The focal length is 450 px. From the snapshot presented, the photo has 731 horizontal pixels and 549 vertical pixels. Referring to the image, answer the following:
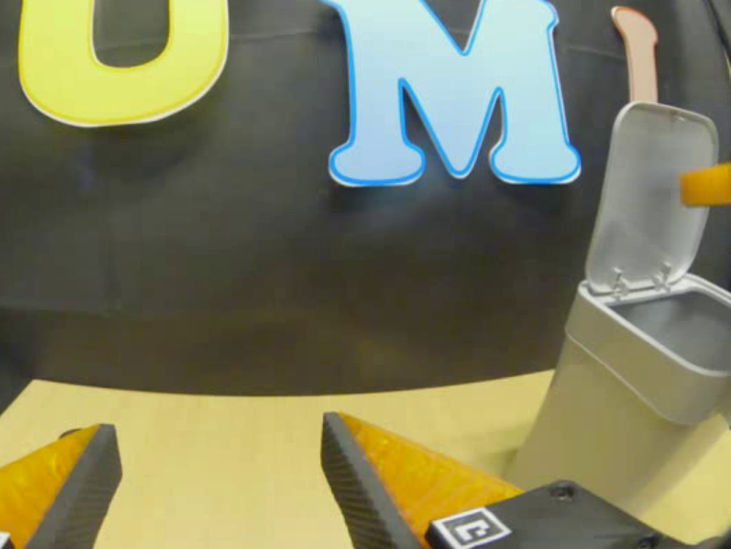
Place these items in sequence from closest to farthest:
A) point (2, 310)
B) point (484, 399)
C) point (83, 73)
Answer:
point (83, 73)
point (2, 310)
point (484, 399)

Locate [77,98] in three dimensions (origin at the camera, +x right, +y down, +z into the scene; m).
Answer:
(-0.347, -0.254, 0.421)

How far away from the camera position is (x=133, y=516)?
38.1cm

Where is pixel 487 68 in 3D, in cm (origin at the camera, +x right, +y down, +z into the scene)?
(19.2, -30.4, 53.5)

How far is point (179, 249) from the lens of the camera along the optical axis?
0.525 metres

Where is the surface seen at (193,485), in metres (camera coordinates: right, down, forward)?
(-0.183, 0.301, 0.456)

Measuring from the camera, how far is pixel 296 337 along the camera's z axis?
1.994 feet

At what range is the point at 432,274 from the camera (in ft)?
2.035

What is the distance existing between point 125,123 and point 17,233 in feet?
0.798

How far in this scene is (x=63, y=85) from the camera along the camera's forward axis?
41.0 cm

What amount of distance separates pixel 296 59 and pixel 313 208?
21.5cm

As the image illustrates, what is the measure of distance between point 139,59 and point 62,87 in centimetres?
11.3

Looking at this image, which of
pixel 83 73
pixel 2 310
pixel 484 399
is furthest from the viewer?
pixel 484 399

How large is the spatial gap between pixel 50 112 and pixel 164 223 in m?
0.233

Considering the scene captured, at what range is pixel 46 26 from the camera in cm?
37.5

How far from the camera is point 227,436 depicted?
1.814ft

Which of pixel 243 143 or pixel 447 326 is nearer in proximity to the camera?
pixel 243 143

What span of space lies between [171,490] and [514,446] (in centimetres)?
46.3

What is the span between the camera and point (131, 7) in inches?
15.91

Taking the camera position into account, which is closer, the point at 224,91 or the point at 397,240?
the point at 224,91

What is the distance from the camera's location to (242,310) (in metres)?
0.574

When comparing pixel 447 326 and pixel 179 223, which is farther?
pixel 447 326

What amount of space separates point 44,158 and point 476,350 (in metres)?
0.711
